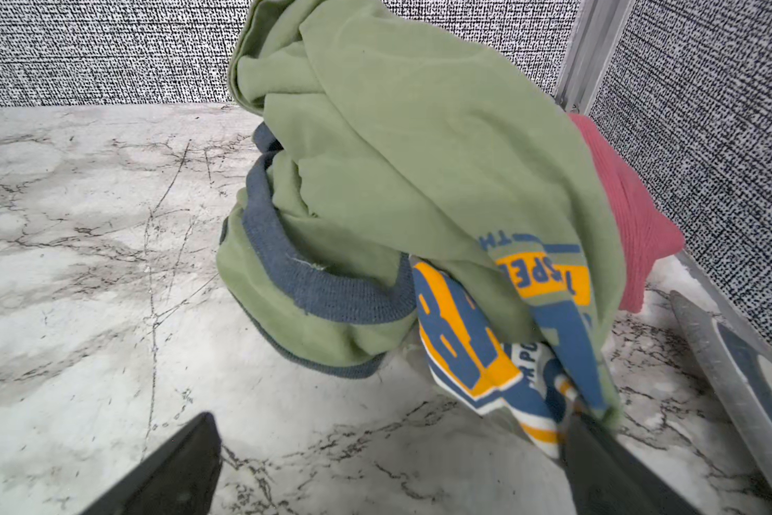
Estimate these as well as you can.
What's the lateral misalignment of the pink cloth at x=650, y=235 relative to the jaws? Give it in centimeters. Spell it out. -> right by fourteen centimetres
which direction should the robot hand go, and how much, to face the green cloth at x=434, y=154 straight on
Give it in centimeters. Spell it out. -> right by two centimetres / up by six centimetres
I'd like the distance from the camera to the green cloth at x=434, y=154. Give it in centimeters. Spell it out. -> twelve centimetres
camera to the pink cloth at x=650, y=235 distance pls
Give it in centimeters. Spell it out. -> nineteen centimetres
